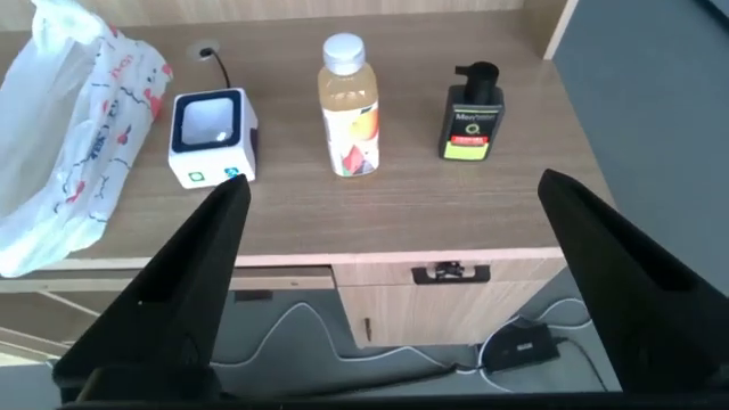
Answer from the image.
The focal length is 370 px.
The surface at (555, 313) — depth? [meters] Reply in plain English.
The surface at (555, 313) sits 1.156m from the camera.
Identify the one closer to the camera: the surface at (513, 380) or the surface at (655, 321). Reply in plain English.
Between the surface at (655, 321) and the surface at (513, 380), the nearer to the camera turns out to be the surface at (655, 321).
Which is closer: the surface at (272, 362), the surface at (483, 324)? Reply in plain English.
When the surface at (272, 362) and the surface at (483, 324) are compared by distance to the camera, the closer is the surface at (483, 324).
please estimate depth for the surface at (252, 314)
[meters] Reply in plain English.
The surface at (252, 314) appears at a camera distance of 1.049m.
Depth of the surface at (171, 51) from the viewer? [meters] Reply in plain English.
Relative to the camera, the surface at (171, 51) sits at a depth of 0.636m.
How far does the surface at (272, 362) sit from the surface at (655, 321)? [meters] Reply in plain English.
As the crow flies, the surface at (655, 321) to the surface at (272, 362) is 1.047m.
